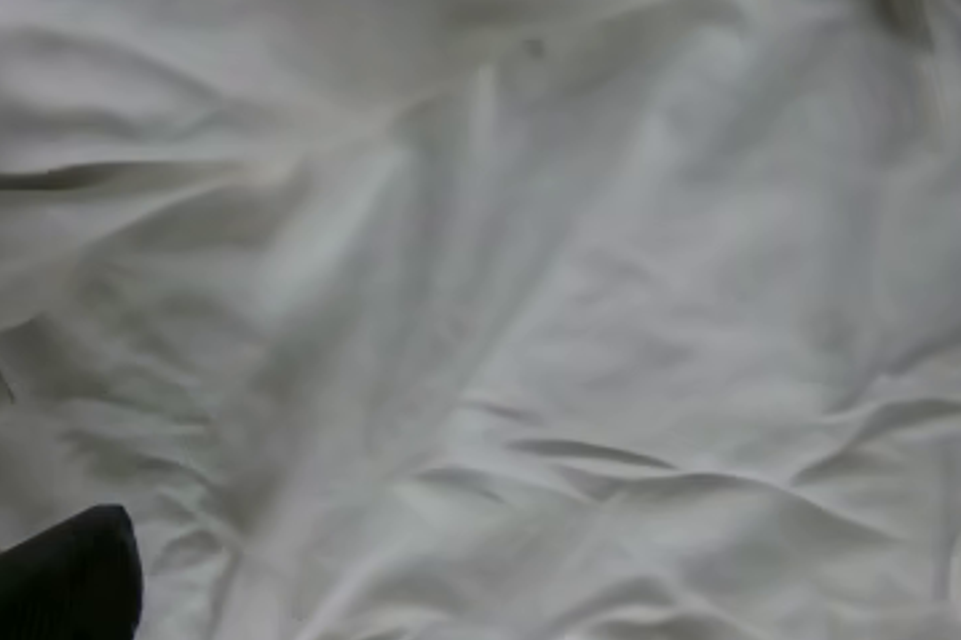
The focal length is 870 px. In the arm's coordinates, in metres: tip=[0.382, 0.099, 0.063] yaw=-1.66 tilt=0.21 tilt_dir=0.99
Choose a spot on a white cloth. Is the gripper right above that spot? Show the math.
White cloth: at (560, 271)
Going straight down, the gripper lands at: (631, 321)
Gap right in the picture ≈ -0.014 m
Gap up in the picture ≈ 0.010 m
Picture right, in the arm's axes = (cos(yaw), sin(yaw)) = (cos(-1.66), sin(-1.66)) = (-0.089, -0.996)
Picture up, in the arm's axes = (-sin(yaw), cos(yaw)) = (0.996, -0.089)
Move = gap right × picture right + gap up × picture up = -0.014 × (-0.089, -0.996) + 0.010 × (0.996, -0.089) = (0.011, 0.013) m
Target = tip + move = (0.382, 0.099) + (0.011, 0.013) = (0.393, 0.112) m
Distance to move = √(0.011² + 0.013²) = 0.017 m
Lined up (within 0.02 m)? 0.017 < 0.02, so yes
